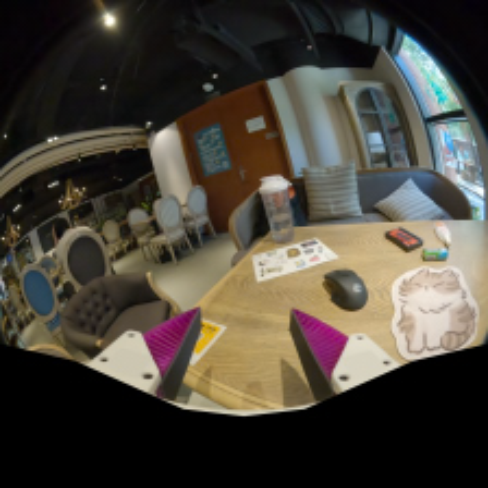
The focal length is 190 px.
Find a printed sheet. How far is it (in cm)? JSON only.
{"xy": [293, 260], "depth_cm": 51.0}
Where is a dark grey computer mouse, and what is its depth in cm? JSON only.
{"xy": [347, 286], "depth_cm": 29.8}
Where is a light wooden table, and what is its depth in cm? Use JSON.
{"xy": [262, 316], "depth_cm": 34.2}
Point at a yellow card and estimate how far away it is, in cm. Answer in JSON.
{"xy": [210, 334], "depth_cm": 32.7}
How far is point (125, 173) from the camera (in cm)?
475.6
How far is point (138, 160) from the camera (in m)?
4.801
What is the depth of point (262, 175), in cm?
299.4
